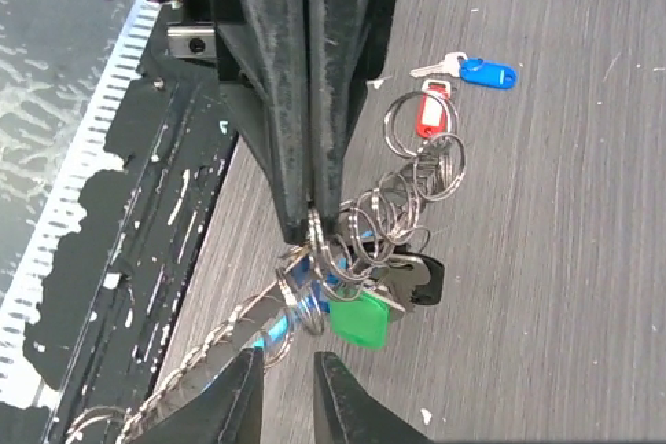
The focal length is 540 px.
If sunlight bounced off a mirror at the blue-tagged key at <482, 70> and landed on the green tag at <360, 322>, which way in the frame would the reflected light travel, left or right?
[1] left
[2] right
[1] left
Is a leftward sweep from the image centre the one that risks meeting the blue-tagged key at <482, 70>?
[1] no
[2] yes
[1] no
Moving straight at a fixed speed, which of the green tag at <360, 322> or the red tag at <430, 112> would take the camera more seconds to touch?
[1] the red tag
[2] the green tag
[1] the red tag
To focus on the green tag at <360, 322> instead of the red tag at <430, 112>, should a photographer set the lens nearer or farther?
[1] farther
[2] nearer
[2] nearer
